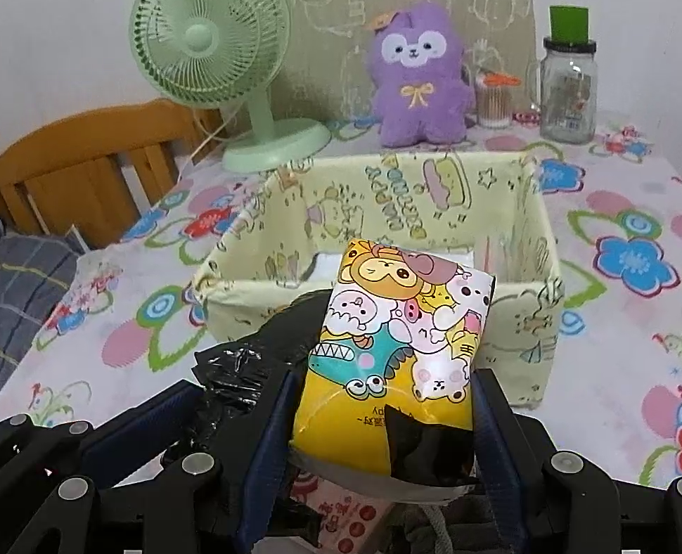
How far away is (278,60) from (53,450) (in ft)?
1.665

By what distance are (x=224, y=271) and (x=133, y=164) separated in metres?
0.742

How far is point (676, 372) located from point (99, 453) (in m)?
0.317

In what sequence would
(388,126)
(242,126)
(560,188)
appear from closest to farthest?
(560,188), (388,126), (242,126)

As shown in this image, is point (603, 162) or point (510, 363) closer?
point (510, 363)

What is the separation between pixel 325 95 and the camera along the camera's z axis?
695mm

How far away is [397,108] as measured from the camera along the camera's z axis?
0.546 meters

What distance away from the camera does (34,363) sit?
363mm

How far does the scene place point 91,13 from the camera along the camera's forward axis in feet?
2.139

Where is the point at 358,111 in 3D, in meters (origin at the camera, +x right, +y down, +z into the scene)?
(0.027, -0.282, 0.701)

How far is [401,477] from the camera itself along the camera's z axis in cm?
9.4

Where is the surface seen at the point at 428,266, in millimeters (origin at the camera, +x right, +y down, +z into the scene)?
(27, -3, 134)

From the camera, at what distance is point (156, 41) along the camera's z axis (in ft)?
1.507

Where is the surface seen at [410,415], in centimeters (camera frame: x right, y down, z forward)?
(1.7, 3.5, 10.4)

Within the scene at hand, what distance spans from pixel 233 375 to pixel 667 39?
765mm

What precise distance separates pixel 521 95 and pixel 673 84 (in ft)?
0.997

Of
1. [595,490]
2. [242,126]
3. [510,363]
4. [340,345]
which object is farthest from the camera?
[242,126]

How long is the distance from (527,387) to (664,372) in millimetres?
110

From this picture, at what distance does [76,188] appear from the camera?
0.921 metres

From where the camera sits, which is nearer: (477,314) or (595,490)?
(595,490)

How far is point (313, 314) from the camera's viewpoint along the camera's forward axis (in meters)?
0.164

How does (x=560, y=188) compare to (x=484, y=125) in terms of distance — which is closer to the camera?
(x=560, y=188)

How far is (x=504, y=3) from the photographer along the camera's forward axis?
0.526 m
